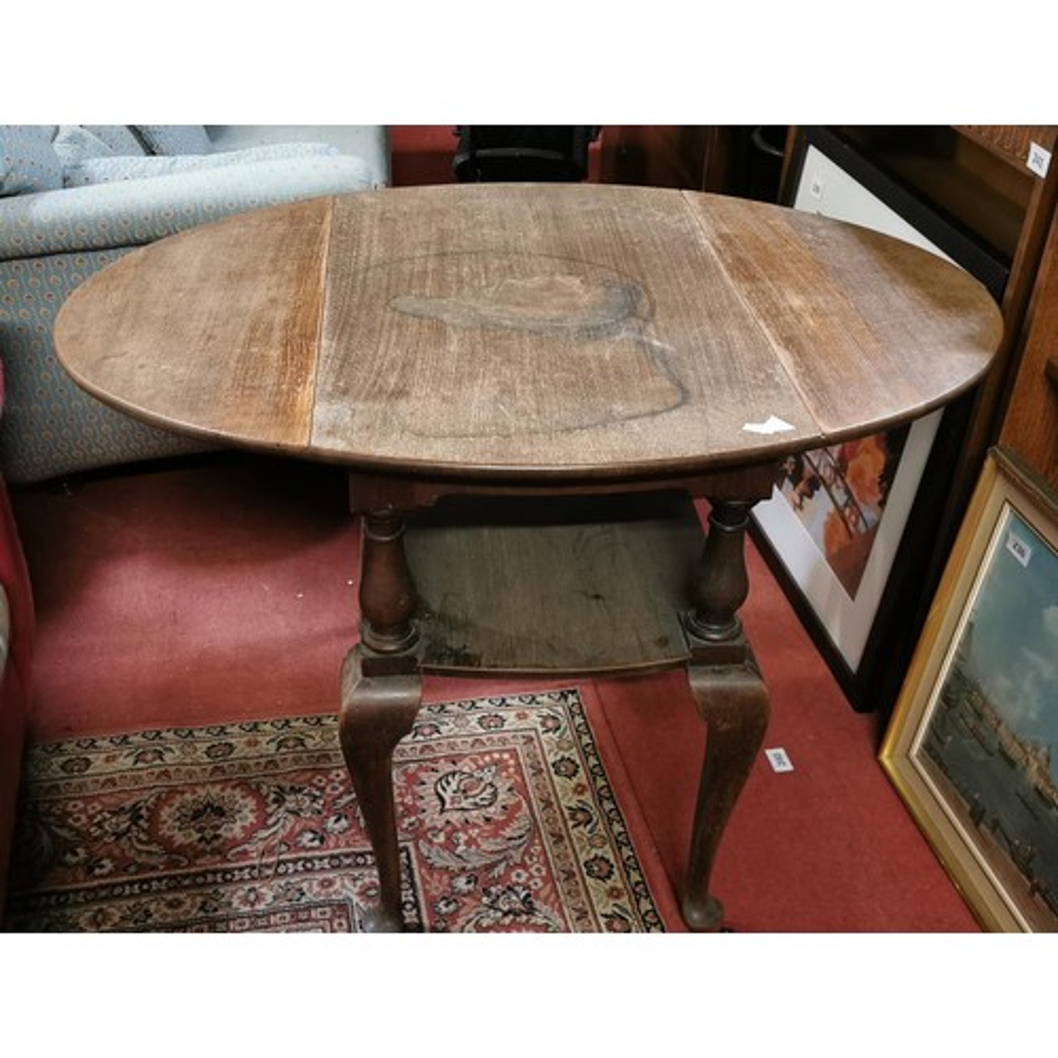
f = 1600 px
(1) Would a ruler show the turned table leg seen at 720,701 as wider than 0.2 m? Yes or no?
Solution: No
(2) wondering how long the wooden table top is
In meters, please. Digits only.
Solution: 1.06
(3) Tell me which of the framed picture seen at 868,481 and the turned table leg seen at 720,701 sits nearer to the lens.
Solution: turned table leg
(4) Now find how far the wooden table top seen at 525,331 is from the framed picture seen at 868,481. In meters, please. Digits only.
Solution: 0.75
